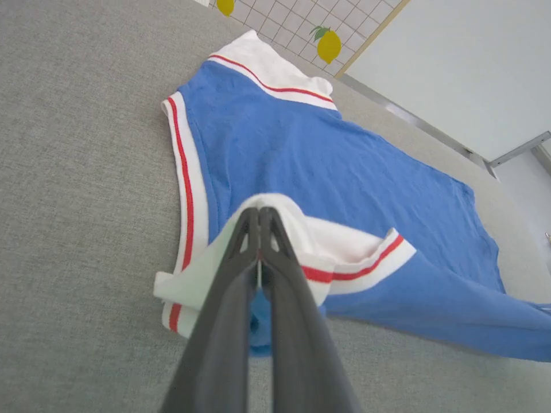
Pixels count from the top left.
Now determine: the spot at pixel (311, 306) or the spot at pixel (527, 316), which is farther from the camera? The spot at pixel (527, 316).
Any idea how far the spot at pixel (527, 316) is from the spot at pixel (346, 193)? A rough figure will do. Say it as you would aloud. Twenty-one centimetres.
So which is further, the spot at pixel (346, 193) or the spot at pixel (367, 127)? The spot at pixel (367, 127).
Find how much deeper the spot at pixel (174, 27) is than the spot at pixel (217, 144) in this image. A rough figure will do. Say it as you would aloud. Five centimetres.
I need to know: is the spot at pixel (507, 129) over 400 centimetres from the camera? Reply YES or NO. NO.
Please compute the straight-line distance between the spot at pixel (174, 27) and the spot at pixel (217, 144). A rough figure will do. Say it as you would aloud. Sixteen centimetres.
